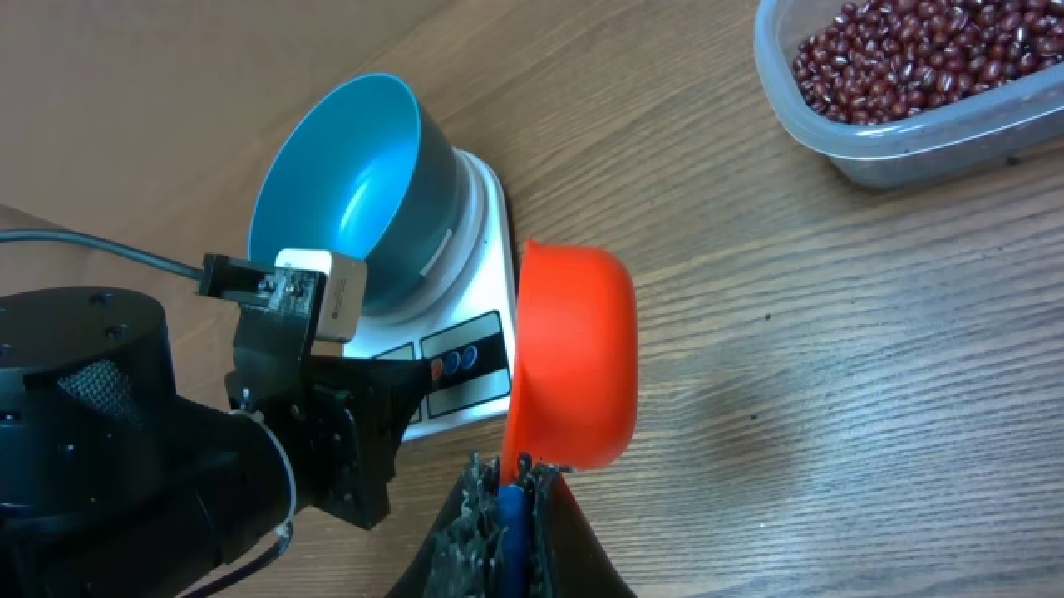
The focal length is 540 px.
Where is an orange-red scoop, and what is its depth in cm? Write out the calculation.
Location: (574, 357)
Endpoints: (516, 360), (636, 371)
Apparent size = √((636 − 516)² + (371 − 360)²) = 121 px
Physical size ≈ 2.9 cm
Depth = focal length × physical size / apparent size = 540 × 2.9 / 121 = 12.9 cm
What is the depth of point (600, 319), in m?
0.124
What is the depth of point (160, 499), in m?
0.193
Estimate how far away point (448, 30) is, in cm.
53.4
